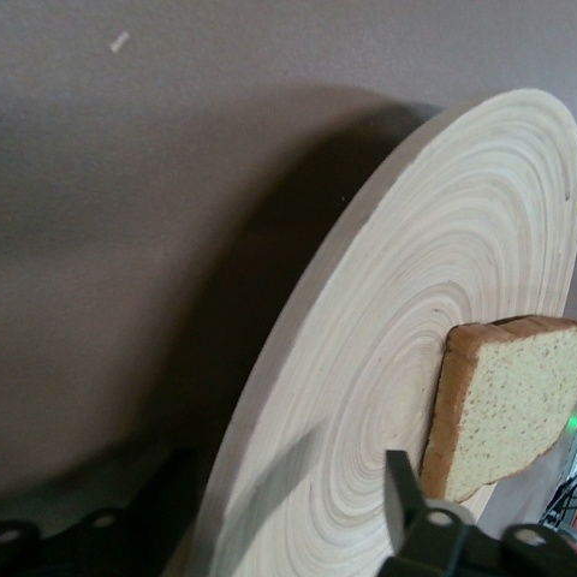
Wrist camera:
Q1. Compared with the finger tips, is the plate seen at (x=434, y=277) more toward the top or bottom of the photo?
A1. Top.

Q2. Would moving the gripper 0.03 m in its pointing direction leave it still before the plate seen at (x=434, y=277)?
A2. Yes.

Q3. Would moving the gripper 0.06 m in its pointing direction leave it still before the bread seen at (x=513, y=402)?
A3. Yes.

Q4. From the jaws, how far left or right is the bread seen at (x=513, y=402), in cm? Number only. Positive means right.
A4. 13

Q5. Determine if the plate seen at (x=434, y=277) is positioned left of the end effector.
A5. No.

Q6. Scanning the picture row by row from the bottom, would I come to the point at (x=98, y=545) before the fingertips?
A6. Yes.

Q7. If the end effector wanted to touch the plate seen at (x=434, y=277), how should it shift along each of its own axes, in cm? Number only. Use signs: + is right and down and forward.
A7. (6, -7, 5)

